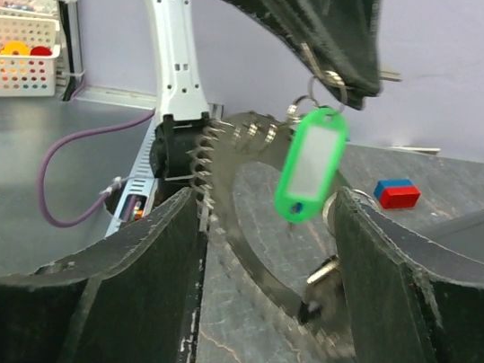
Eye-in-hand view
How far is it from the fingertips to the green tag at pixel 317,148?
0.026 meters
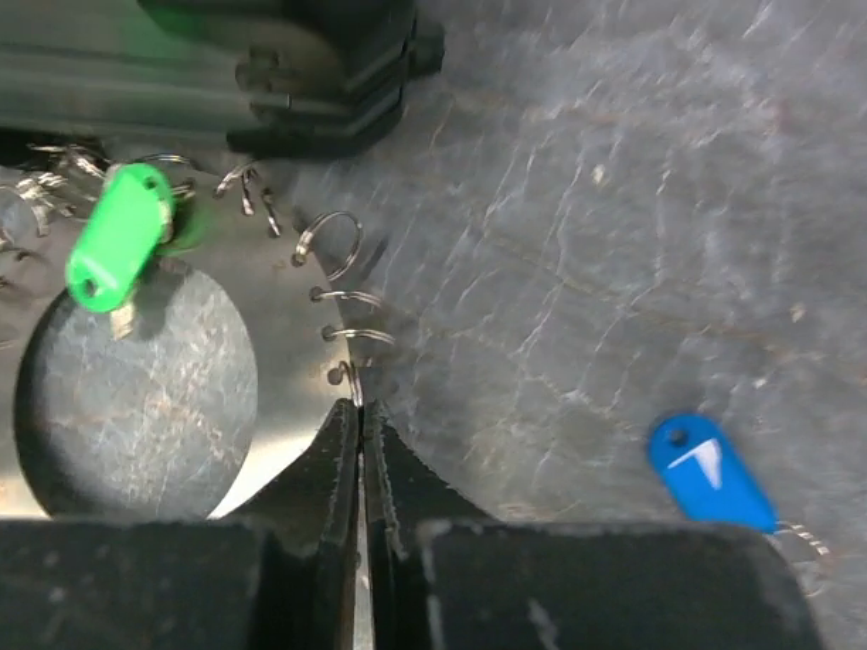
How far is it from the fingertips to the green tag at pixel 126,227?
0.087 meters
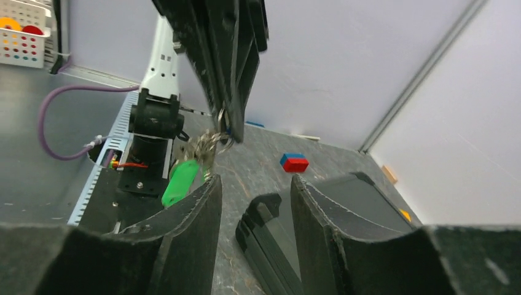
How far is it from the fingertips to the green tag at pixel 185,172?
0.067 meters
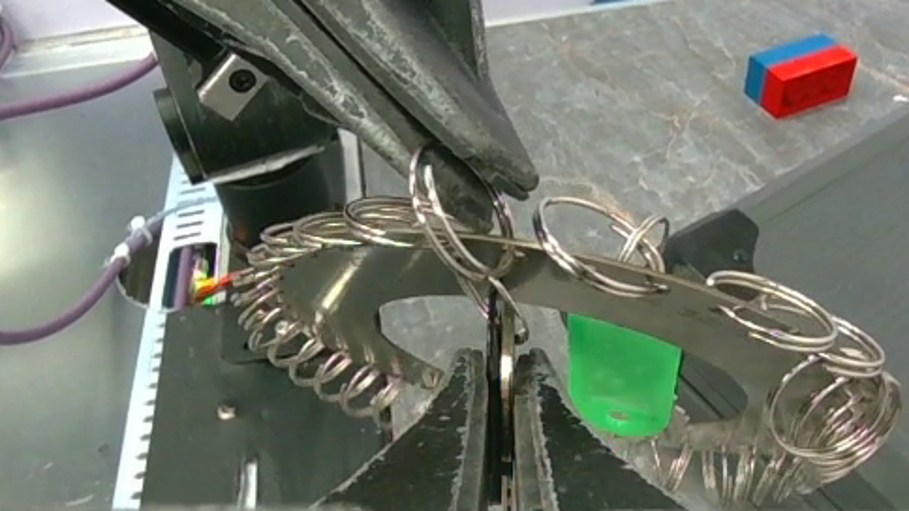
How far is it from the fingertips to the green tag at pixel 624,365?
0.022 meters
